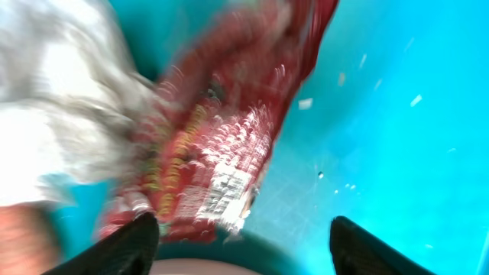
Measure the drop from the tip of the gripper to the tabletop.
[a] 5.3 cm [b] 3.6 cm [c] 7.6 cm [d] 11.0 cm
b
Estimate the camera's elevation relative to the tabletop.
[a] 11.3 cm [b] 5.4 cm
a
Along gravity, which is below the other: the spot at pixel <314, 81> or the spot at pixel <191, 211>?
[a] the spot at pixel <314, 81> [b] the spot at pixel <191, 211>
a
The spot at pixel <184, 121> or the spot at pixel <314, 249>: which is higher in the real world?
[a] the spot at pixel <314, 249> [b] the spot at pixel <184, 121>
b
